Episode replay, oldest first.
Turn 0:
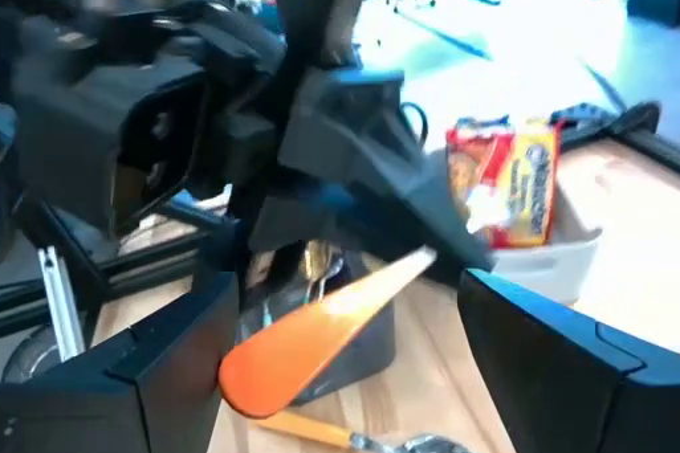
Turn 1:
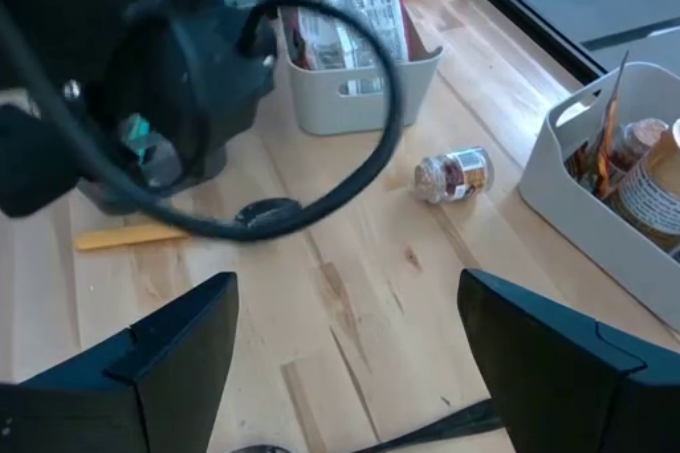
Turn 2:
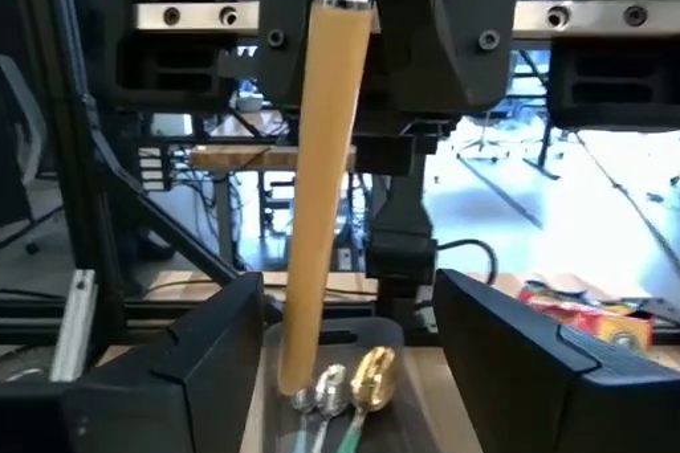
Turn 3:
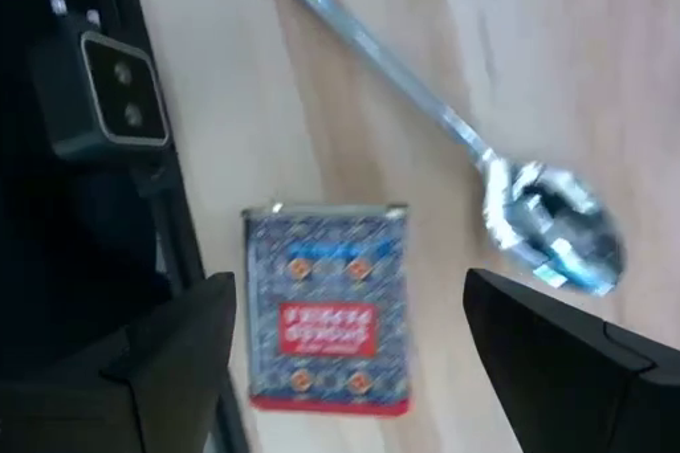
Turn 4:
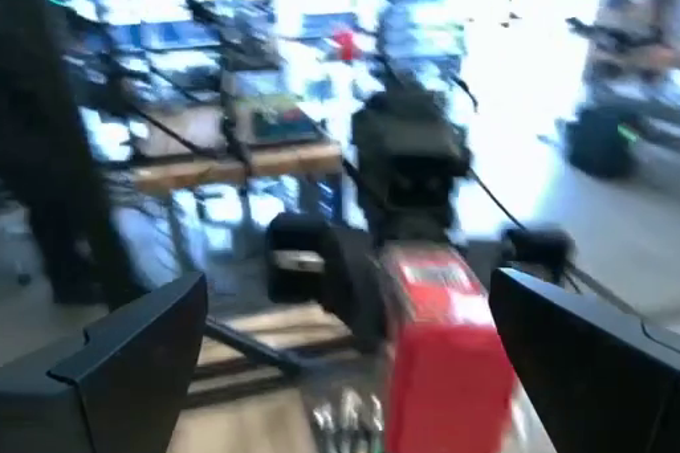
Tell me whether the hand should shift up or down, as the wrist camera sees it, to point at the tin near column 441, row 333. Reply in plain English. As shown by the wrist cam, the gripper reaches the tin near column 441, row 333 in aim by moving down.
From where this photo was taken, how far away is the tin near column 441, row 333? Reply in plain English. The tin near column 441, row 333 appears at a camera distance of 6.0 in.
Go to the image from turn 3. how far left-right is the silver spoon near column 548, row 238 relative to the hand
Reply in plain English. To be in line with the silver spoon near column 548, row 238, the fingertips should slide 3.2 in to the right.
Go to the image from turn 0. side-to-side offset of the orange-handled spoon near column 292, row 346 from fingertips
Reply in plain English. Compared with the fingertips, the orange-handled spoon near column 292, row 346 sits off to the side by 0.6 in to the left.
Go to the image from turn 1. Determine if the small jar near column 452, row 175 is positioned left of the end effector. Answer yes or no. No.
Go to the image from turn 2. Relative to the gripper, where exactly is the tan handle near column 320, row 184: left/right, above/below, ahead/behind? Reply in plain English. To bring the fingertips to the tan handle near column 320, row 184, the gripper must move 0.4 in to the left, 1.4 in up and 0.8 in back.
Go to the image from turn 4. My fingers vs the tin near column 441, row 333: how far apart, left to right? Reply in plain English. Laterally, the tin near column 441, row 333 lies away from the gripper tips by 1.3 in to the right.
